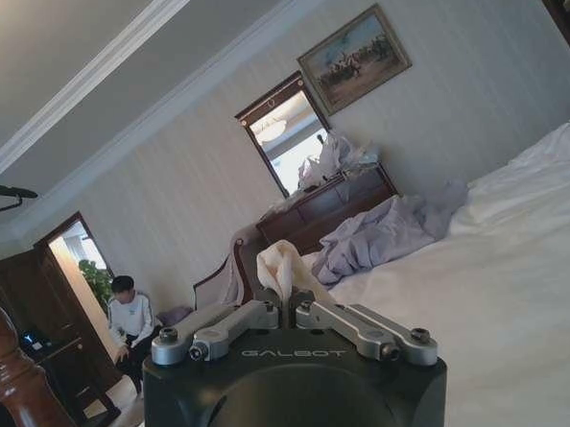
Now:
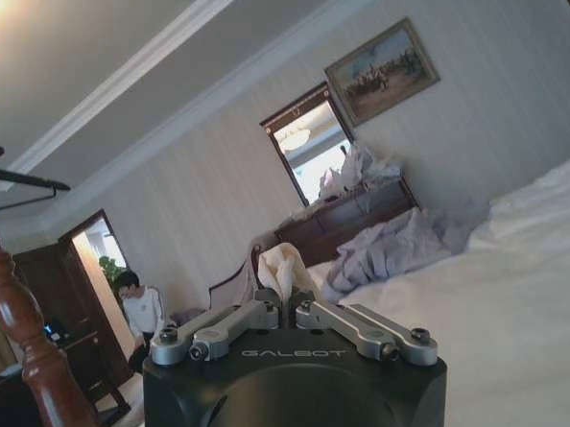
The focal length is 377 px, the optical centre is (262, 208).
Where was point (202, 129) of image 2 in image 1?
[177, 124]
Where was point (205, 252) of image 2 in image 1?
[187, 250]
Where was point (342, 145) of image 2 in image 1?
[318, 134]
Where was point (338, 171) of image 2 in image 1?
[316, 160]
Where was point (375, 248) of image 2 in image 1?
[358, 237]
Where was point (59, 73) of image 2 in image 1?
[23, 72]
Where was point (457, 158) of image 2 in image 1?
[432, 143]
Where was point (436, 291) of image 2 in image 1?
[421, 280]
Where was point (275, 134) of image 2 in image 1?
[252, 127]
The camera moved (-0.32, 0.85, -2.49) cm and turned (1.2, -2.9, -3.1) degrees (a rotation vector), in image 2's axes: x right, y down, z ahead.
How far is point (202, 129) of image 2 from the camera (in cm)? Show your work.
In image 1: (177, 124)
Lens distortion: small
Without the rotation = (177, 124) rotated by (-1.2, 2.9, 3.1) degrees = (202, 129)
Parallax in x = 202 - 202 = 0 px, too small to triangulate
Depth by eye ≈ 403.3 cm
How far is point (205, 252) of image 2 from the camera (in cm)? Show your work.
In image 1: (187, 250)
Lens distortion: small
Without the rotation = (187, 250) rotated by (-1.2, 2.9, 3.1) degrees = (204, 254)
Parallax in y = 254 - 252 = 2 px, too small to triangulate
Depth by eye ≈ 416.7 cm
